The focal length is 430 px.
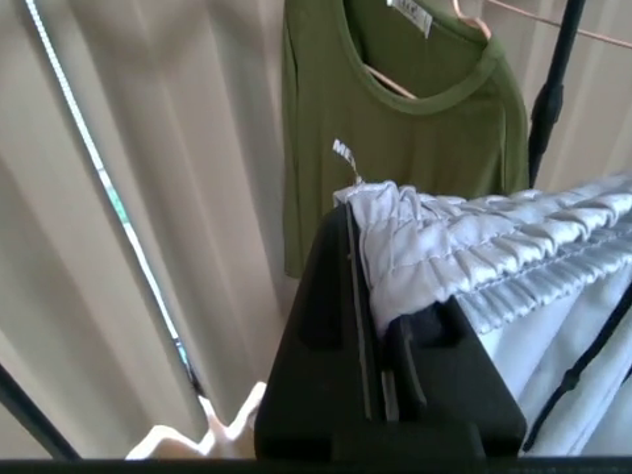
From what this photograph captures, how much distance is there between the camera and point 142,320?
0.78 metres

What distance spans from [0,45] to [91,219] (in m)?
0.24

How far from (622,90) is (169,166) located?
897 millimetres

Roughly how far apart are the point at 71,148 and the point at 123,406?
1.852ft

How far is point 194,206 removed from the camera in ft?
2.22

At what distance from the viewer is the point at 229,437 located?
109.1 cm

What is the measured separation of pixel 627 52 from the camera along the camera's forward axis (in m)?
0.80

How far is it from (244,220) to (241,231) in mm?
22

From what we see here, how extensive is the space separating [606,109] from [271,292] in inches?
31.41

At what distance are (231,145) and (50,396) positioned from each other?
22.52 inches

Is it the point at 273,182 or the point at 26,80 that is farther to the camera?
the point at 273,182

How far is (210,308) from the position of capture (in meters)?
0.83

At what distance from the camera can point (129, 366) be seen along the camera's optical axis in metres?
0.83

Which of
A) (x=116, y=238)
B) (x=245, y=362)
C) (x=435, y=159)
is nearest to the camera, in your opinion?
(x=435, y=159)

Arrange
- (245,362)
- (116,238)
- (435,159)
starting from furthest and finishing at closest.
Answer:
(245,362)
(116,238)
(435,159)

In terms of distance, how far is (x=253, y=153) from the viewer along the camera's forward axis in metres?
0.65

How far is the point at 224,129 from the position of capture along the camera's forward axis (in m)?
0.61

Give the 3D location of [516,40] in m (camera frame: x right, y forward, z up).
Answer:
(0.332, 0.687, 0.326)

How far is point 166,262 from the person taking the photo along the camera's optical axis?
72.7 centimetres

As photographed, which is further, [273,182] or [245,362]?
[245,362]

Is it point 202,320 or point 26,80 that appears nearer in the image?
point 26,80

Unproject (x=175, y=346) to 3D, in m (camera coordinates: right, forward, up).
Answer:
(-0.276, 0.852, -0.217)

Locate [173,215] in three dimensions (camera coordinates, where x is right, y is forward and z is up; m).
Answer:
(-0.221, 0.672, 0.035)
